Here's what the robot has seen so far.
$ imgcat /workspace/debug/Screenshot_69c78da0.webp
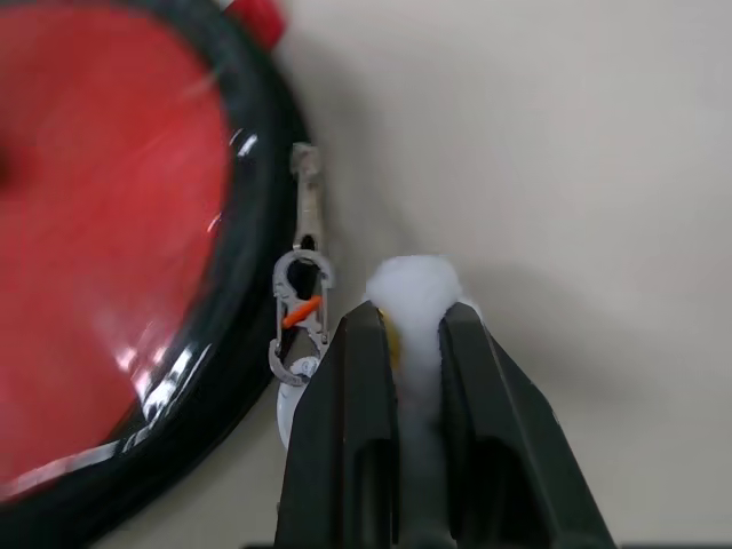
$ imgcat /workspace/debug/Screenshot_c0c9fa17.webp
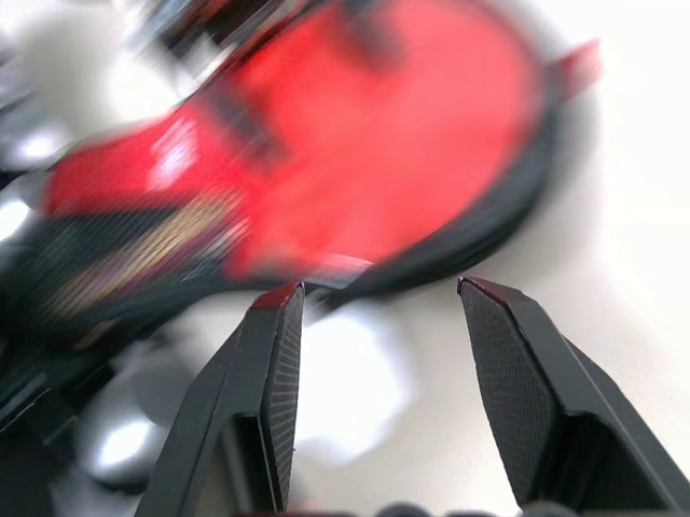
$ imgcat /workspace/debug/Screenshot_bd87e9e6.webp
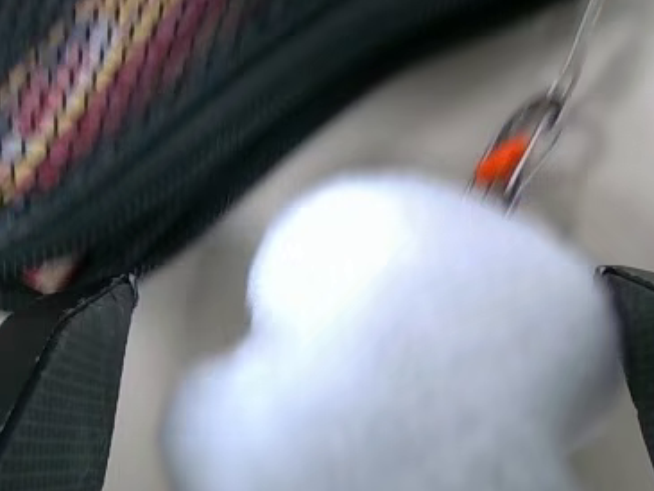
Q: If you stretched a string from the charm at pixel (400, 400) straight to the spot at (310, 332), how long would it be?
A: approx. 14 mm
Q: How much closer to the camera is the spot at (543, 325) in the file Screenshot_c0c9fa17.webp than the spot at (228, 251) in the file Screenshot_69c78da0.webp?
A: 48 mm
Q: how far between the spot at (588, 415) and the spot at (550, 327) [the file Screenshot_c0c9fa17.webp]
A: approx. 17 mm
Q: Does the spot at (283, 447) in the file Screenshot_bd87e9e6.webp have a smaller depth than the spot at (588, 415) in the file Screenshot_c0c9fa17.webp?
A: no
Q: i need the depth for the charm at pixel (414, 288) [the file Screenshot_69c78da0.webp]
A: approx. 85 mm
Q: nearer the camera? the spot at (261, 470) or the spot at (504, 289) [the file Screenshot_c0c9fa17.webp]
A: the spot at (261, 470)
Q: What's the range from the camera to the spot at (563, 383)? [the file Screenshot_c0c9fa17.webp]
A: approx. 63 mm
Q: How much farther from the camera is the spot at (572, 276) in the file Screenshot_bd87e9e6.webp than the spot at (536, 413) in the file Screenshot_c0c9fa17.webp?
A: 27 mm
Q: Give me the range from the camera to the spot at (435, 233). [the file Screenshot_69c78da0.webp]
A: approx. 142 mm
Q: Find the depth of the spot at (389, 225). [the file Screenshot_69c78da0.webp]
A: approx. 143 mm
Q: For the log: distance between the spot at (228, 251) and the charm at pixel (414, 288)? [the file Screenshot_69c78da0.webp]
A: approx. 59 mm
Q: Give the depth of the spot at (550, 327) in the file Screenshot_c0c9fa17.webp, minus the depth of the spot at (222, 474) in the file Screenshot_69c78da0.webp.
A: -53 mm
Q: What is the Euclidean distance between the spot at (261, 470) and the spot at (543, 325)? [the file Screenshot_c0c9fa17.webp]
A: approx. 52 mm
